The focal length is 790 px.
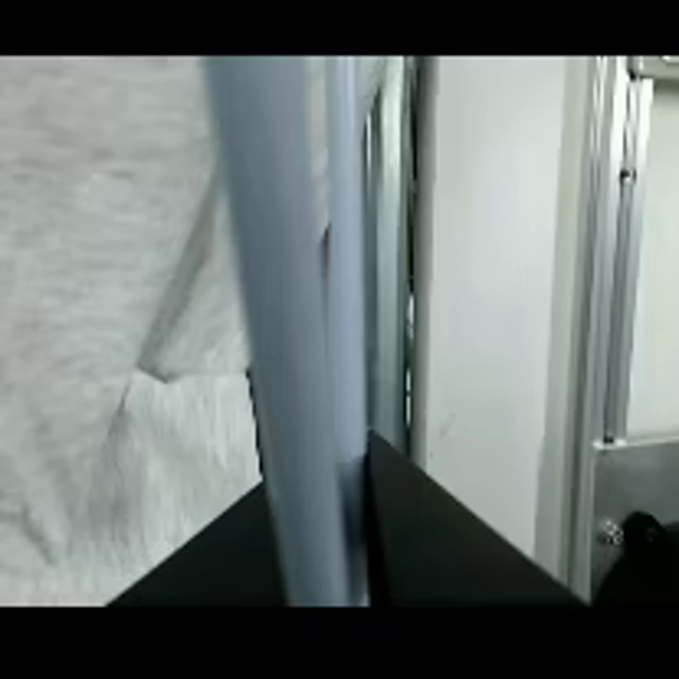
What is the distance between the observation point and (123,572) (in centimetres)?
30.3

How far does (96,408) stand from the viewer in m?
0.286

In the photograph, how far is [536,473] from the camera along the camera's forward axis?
1.196ft

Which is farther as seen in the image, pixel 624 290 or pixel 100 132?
pixel 624 290

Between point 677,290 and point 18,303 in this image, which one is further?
point 677,290

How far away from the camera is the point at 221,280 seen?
293mm

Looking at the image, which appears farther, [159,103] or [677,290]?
[677,290]

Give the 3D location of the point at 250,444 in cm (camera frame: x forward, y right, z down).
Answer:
(30.1, -3.4, 4.0)

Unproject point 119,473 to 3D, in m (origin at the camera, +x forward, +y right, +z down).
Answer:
(0.296, -0.083, 0.051)

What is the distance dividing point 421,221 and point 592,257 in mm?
84

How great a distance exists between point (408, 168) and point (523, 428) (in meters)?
0.129

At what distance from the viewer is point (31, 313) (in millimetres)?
271

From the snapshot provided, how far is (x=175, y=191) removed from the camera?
0.892ft

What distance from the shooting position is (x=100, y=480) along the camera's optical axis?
29.4 centimetres

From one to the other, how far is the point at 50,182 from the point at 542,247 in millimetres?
203

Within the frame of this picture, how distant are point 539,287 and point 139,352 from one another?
0.572ft

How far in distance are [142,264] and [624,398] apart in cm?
22.7

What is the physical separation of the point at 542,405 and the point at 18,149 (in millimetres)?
241

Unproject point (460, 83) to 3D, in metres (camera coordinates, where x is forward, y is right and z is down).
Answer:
(0.318, 0.049, -0.103)

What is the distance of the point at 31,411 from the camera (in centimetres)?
27.8

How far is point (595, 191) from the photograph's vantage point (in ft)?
1.135
